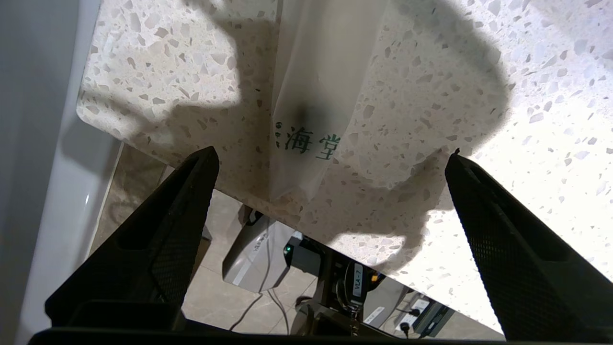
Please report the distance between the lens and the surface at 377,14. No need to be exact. 4 inches
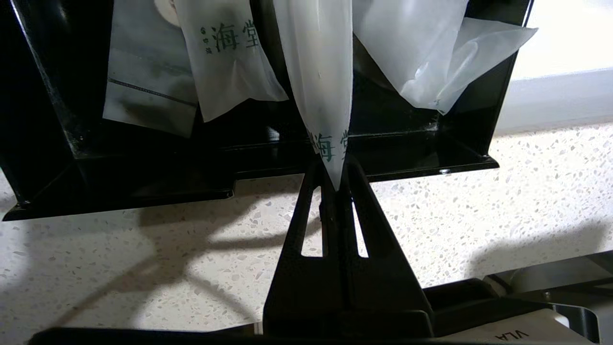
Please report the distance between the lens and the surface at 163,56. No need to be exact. 5 inches
